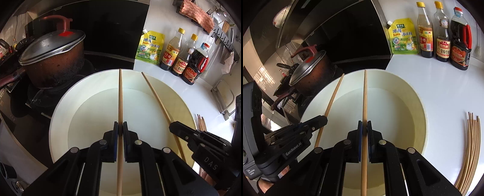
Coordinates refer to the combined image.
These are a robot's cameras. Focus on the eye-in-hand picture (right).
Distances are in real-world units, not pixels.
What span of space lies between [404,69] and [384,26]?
20.8 centimetres

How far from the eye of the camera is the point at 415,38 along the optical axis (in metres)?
0.282

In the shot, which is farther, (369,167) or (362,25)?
(362,25)

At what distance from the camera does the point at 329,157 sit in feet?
0.209

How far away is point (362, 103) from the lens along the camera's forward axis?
0.243 meters

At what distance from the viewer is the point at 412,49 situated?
1.063 ft

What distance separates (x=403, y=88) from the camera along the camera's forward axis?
17.7cm

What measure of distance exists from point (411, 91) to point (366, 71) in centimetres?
12.4

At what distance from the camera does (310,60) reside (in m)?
0.250

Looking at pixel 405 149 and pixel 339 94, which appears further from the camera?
pixel 339 94

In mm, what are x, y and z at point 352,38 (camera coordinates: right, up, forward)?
(-58, 320, 380)

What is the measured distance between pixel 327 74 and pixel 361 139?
28.1 cm

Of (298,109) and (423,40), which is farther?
(298,109)

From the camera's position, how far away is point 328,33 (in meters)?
0.389

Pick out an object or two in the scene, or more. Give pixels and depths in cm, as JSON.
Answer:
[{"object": "white basin", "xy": [420, 105], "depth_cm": 12.3}, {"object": "counter", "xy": [438, 84], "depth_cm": 21.1}]

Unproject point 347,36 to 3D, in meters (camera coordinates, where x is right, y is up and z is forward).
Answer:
(-0.085, 0.337, 0.373)

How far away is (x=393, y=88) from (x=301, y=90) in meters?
0.305

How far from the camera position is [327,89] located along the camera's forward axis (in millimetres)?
263
